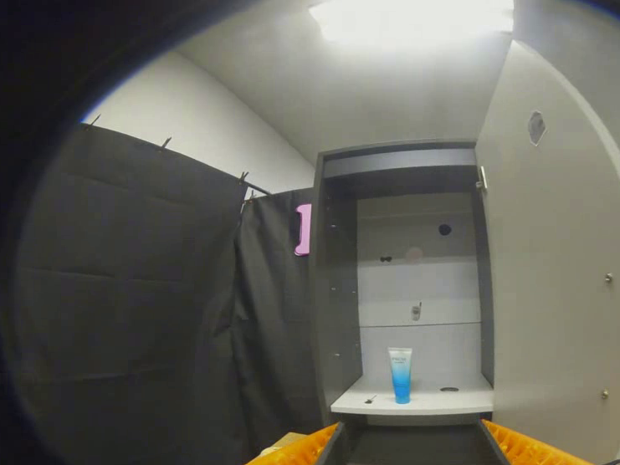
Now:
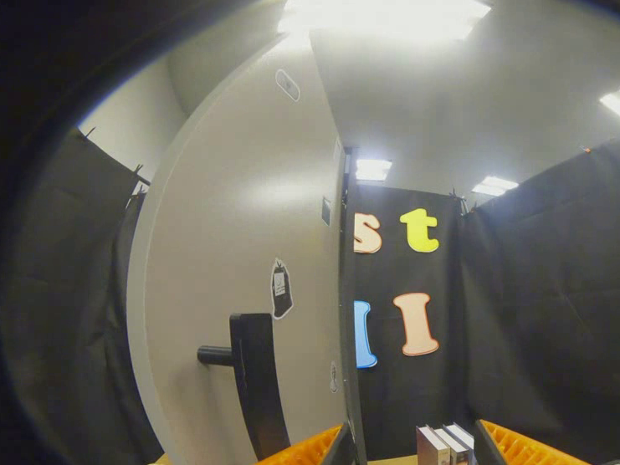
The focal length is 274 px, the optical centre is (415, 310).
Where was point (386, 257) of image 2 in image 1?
hidden
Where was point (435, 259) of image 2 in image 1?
hidden
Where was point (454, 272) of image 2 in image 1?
hidden
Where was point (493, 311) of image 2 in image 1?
hidden
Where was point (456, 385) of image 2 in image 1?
hidden
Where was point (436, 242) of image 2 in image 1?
hidden
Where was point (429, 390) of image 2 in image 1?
hidden
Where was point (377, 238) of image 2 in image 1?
hidden
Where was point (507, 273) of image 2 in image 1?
out of view
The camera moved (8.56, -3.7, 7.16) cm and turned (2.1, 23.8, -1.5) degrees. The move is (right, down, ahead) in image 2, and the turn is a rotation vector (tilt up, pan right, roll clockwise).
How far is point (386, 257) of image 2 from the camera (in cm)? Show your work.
In image 1: hidden, so can't triangulate
Depth ≈ 132.2 cm
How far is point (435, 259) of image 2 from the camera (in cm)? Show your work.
In image 1: hidden, so can't triangulate
Depth ≈ 141.3 cm
